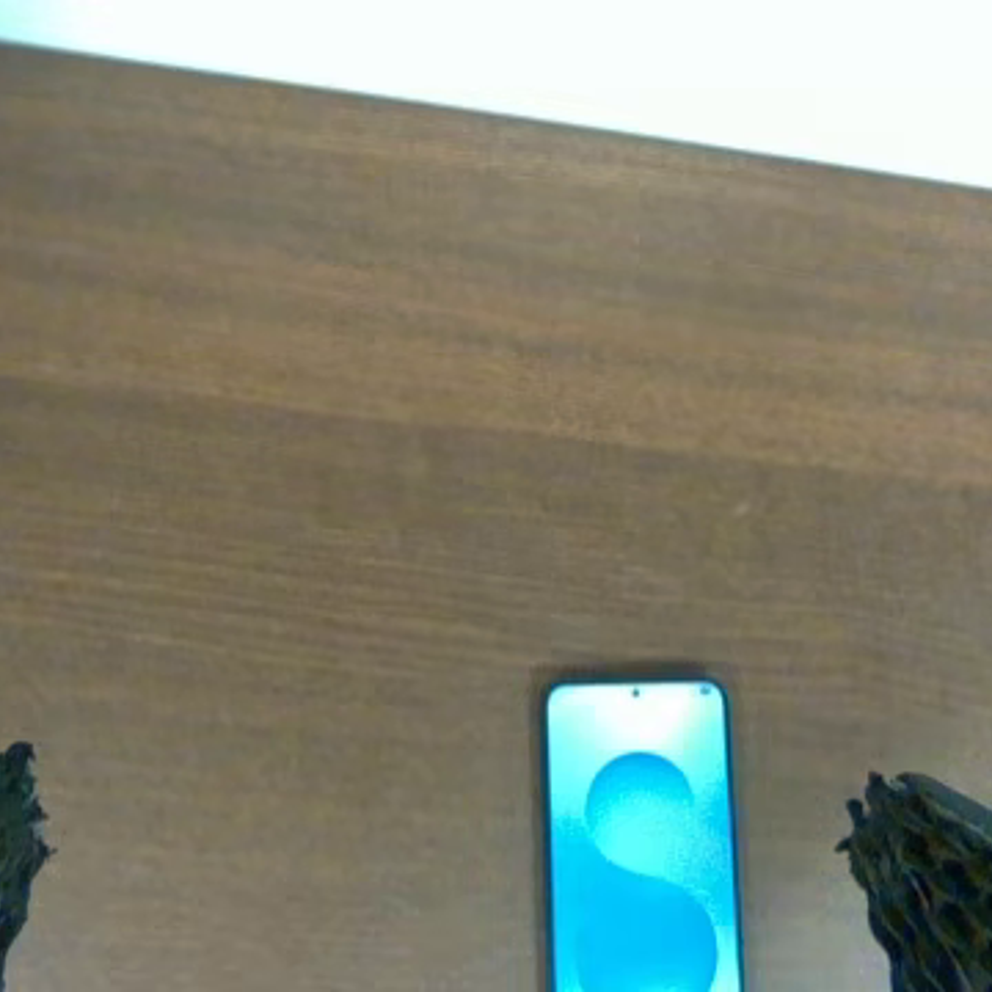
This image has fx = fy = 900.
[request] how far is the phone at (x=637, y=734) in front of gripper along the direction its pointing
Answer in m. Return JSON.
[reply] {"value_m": 0.209}
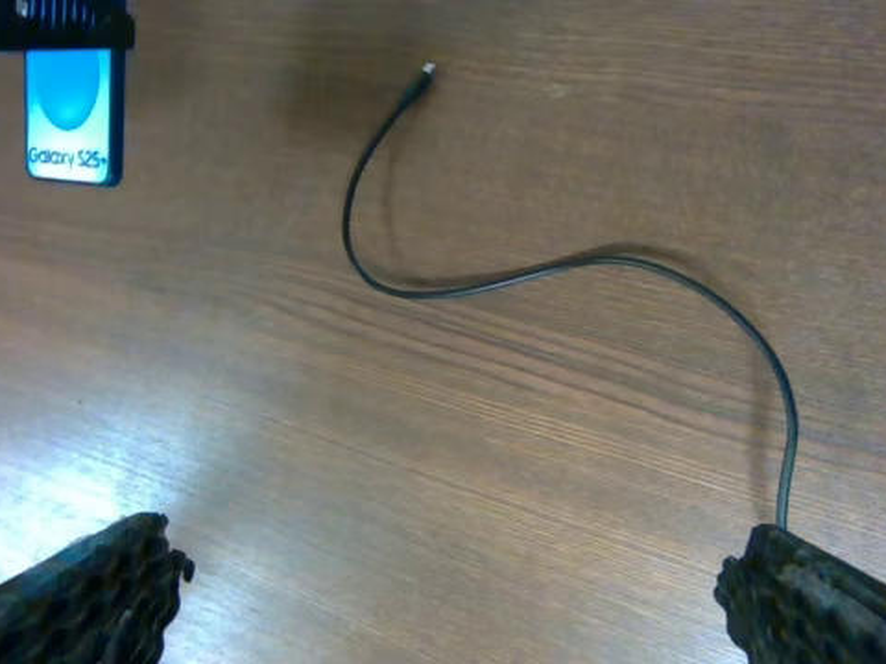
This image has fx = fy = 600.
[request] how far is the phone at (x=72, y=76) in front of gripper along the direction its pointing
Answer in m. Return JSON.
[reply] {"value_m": 0.268}
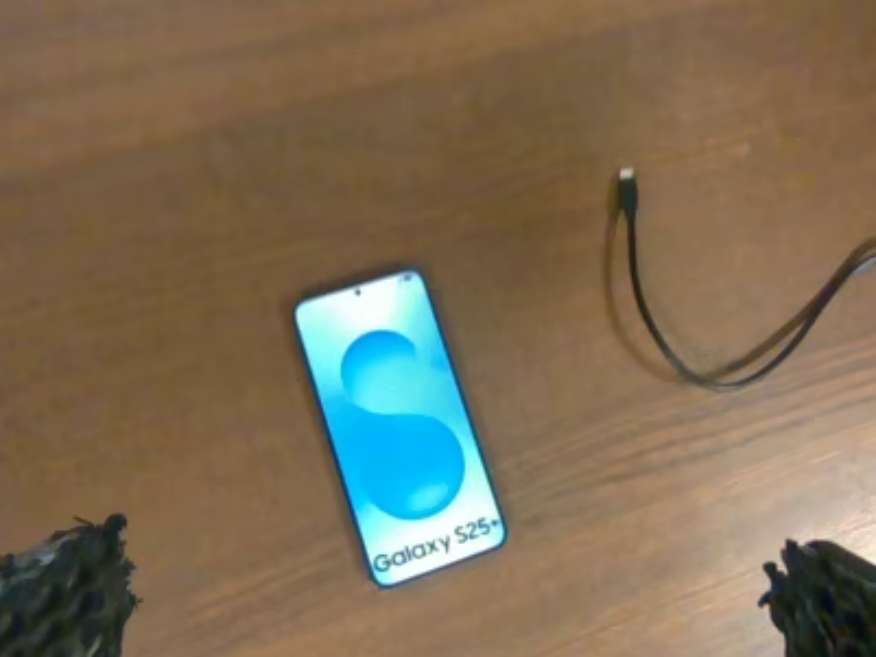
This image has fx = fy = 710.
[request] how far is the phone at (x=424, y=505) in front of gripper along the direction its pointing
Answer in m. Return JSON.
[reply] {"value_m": 0.224}
